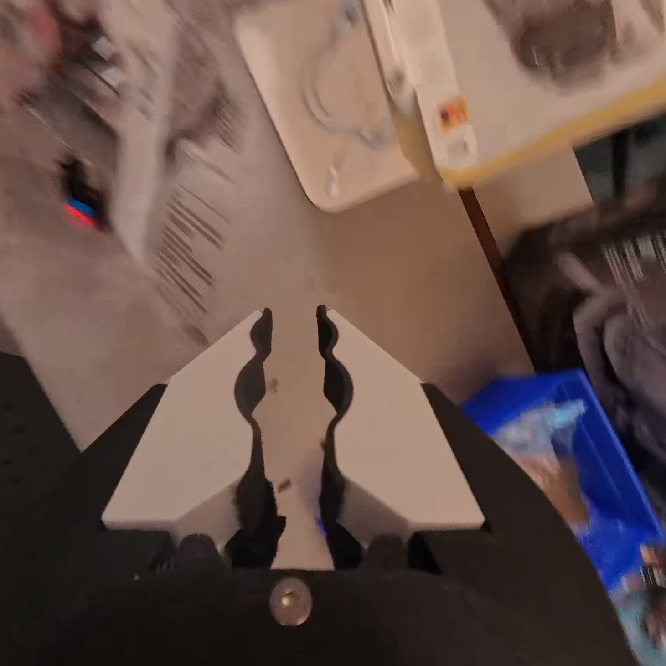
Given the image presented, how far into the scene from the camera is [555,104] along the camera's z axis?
0.715 feet

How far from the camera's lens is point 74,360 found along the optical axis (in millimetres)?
331

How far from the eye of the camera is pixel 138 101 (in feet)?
1.131

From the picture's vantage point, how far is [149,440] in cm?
7.3

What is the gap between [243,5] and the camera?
1.296 feet

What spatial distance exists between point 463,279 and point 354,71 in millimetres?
263

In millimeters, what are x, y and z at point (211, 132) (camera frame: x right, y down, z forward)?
(-129, -207, 380)

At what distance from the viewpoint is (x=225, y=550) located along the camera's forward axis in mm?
350

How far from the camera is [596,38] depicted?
0.685 ft

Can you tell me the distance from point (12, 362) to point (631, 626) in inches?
85.45

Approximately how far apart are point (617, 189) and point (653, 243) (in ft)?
4.505

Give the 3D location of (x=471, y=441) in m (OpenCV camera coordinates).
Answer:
(0.029, 0.024, 0.081)

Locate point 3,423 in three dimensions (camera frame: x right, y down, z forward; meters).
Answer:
(-0.293, 0.081, 0.293)

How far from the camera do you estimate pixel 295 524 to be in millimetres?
391

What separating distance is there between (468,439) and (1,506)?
0.407 m

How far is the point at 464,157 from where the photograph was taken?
241mm

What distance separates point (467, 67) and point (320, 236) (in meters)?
0.207
